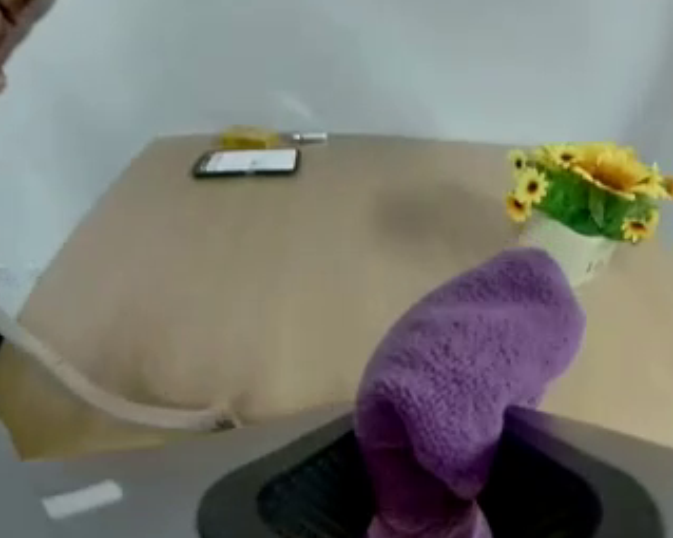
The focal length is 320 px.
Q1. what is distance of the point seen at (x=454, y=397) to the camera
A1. 0.08 meters

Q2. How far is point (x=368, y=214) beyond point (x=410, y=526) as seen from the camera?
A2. 0.35 meters

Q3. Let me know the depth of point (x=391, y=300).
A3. 0.33 meters

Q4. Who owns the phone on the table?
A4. Can't tell from the photo.

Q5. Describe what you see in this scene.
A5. A fuzzy purple cloth is bunched up in the foreground, over a dark gripper. Behind it is a tan tabletop with a phone, a yellow item and a small silvery object near the far edge, and a pot of artificial-looking yellow flowers on the right. A pale cord or strap curves in from the left, and the walls behind are pale.

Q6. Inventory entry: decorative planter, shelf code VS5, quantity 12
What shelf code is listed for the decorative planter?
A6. VS5

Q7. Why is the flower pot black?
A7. It isn't black; it's whitish.

